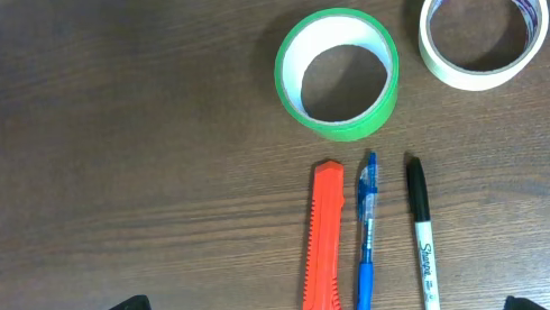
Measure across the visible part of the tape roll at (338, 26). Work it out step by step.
Actual size ≈ 8.8 cm
Edges: (275, 74), (397, 74)
Size in pixels = 397 - 275 = 122 px
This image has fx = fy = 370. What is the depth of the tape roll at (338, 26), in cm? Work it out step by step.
Depth = focal length · actual size / size in pixels = 370 · 8.8 / 122 = 26.7 cm
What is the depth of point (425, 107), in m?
0.298
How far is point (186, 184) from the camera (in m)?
0.331
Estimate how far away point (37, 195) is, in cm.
35.8
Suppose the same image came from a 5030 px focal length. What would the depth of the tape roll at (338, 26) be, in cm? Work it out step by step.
Depth = focal length · actual size / size in pixels = 5030 · 8.8 / 122 = 362.8 cm
